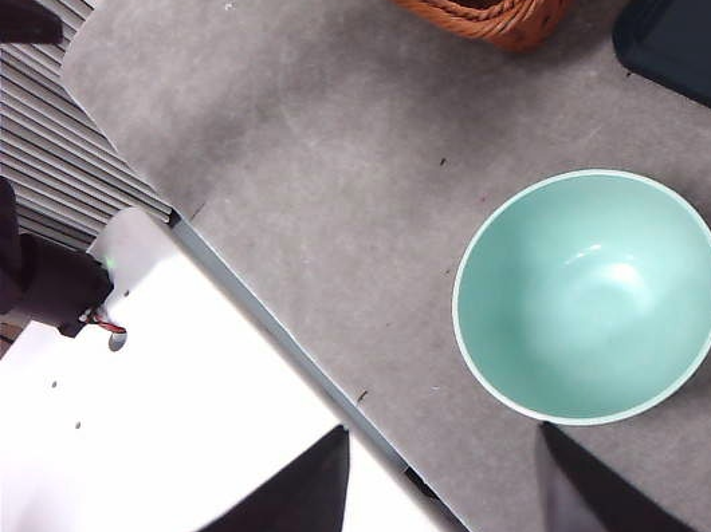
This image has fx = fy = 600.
**pointing line of jaws within 2 inches of the teal bowl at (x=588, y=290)**
no

**fingertips to the teal bowl, forward component along the approach axis only? In inches, please.**
7.8 inches

